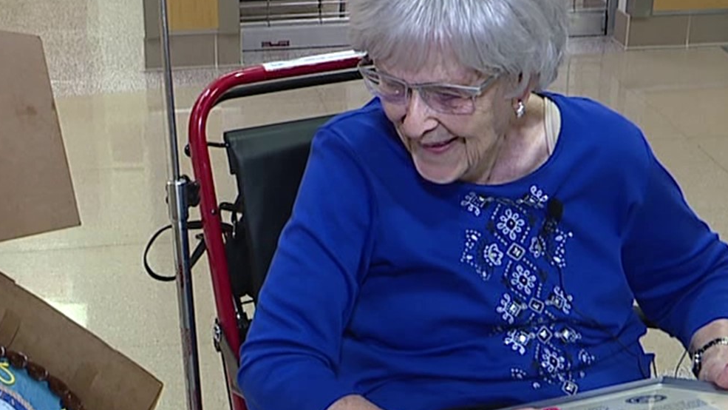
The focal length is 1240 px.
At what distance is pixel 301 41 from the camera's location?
501 cm

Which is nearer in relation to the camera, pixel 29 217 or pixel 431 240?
pixel 29 217

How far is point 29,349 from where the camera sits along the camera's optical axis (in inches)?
51.6

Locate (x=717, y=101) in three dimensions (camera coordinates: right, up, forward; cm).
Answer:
(121, 36, 446)

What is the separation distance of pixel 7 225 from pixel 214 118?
3013 millimetres

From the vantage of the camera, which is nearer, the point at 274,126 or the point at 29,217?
the point at 29,217

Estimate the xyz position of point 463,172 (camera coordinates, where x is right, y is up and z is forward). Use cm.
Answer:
(12, 4, 150)

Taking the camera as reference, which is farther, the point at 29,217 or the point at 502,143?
the point at 502,143

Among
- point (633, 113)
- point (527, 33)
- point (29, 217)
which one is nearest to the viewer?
point (29, 217)

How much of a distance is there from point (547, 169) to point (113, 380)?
59 cm

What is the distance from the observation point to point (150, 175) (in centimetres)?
373

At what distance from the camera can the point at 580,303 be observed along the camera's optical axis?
154cm

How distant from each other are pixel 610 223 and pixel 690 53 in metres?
3.67

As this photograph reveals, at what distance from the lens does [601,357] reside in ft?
5.14

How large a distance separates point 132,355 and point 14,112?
158 centimetres

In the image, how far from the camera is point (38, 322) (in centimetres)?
131

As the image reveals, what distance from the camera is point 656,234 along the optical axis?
1.64 metres

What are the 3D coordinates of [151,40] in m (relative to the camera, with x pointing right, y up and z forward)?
(-0.82, 0.64, 4.75)

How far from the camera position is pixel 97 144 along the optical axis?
399 cm

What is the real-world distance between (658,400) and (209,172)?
60cm

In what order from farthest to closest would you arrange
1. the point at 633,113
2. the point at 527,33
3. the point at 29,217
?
the point at 633,113
the point at 527,33
the point at 29,217

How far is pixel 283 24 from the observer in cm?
499

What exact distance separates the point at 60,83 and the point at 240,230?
3.20m
